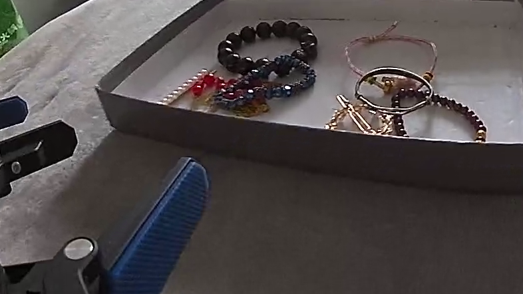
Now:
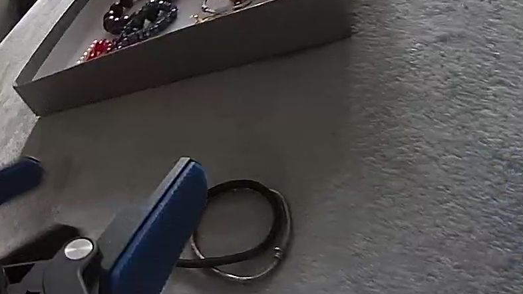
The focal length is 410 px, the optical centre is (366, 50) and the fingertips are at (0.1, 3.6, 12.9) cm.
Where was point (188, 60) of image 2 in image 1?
[333, 159]
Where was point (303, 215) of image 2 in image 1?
out of view
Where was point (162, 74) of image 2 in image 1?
[293, 158]
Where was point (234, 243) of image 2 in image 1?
out of view
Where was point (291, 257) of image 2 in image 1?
out of view
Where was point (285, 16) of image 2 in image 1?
[467, 159]
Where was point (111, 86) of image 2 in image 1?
[220, 143]
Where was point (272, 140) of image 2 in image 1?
out of view
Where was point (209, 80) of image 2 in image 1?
[358, 190]
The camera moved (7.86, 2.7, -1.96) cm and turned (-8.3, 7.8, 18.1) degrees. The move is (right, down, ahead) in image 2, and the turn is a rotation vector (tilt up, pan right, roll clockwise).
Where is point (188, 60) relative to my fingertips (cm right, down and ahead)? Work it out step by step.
Match in image 1: (333, 159)
Lens distortion: too large to triangulate
Estimated depth ≈ 22.5 cm
Right of the camera ≈ -10.5 cm
Down from the camera ≈ 0.6 cm
From the fingertips = (right, down, depth) − fingertips = (-10.5, 0.6, 22.5) − (0.1, 3.6, 12.9) = (-10.6, -3.0, 9.6) cm
Would the fingertips close on that exact spot? no
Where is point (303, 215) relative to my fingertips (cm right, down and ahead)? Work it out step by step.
Match in image 1: out of view, so can't triangulate
Estimated depth ≈ 14.7 cm
Right of the camera ≈ -2.4 cm
Down from the camera ≈ 6.3 cm
From the fingertips = (right, down, depth) − fingertips = (-2.4, 6.3, 14.7) − (0.1, 3.6, 12.9) = (-2.5, 2.7, 1.8) cm
Would the fingertips close on that exact spot? no
